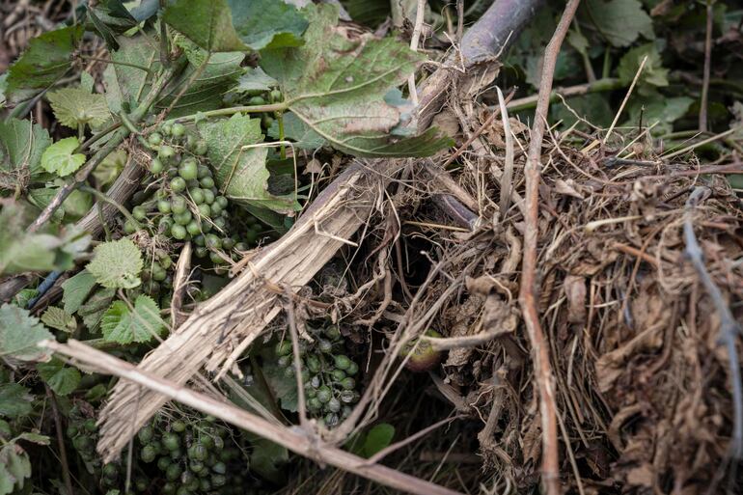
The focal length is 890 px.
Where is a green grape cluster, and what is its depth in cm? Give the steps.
Location: (188, 204)
Edge pixels: (159, 126), (217, 269)
Span in pixels = sqrt((217 - 159)^2 + (269 - 126)^2) = 154 px
Physical span: about 12.0 cm
Distance = focal length * physical span / span in pixels = 890 * 12.0 / 154 = 69.4 cm
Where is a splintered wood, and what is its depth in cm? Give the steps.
Location: (245, 301)
Edge pixels: (97, 446), (390, 162)
Span in pixels = sqrt((390 - 97)^2 + (446 - 162)^2) = 408 px
Physical span: about 30.8 cm
Distance = focal length * physical span / span in pixels = 890 * 30.8 / 408 = 67.2 cm
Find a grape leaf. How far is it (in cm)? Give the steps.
Location: (347, 87)
Edge pixels: (268, 48), (426, 154)
Span in pixels = sqrt((426 - 268)^2 + (154 - 48)^2) = 190 px
Physical span: about 14.5 cm
Distance = focal length * physical span / span in pixels = 890 * 14.5 / 190 = 67.9 cm
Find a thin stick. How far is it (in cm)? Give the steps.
Location: (296, 359)
Edge pixels: (287, 286), (308, 432)
Span in pixels = sqrt((308 - 287)^2 + (432 - 286)^2) = 148 px
Physical span: about 10.5 cm
Distance = focal length * physical span / span in pixels = 890 * 10.5 / 148 = 63.1 cm
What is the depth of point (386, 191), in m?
0.715
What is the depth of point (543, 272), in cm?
63.5
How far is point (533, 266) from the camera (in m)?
0.625
